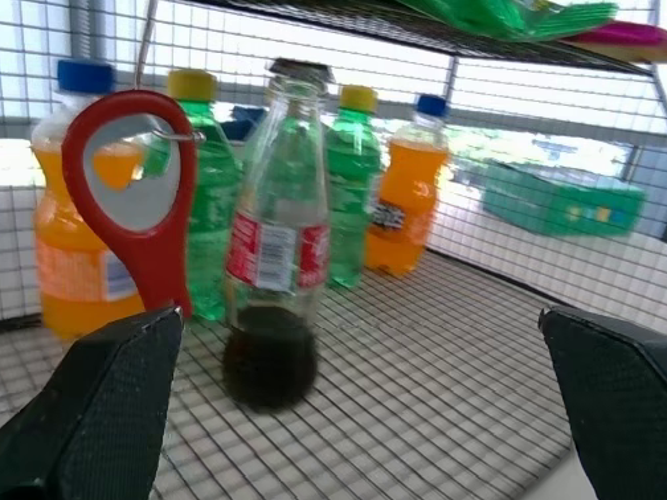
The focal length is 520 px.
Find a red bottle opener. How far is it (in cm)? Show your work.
Location: (152, 240)
Edge pixels: (74, 200), (191, 204)
Span in pixels = sqrt((191 - 74)**2 + (204 - 200)**2) = 117 px
Real span ~ 4.2 cm
Distance = focal length * real span / span in pixels = 520 * 4.2 / 117 = 18.7 cm
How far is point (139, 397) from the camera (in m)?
0.08
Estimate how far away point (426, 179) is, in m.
0.42
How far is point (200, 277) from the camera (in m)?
0.33
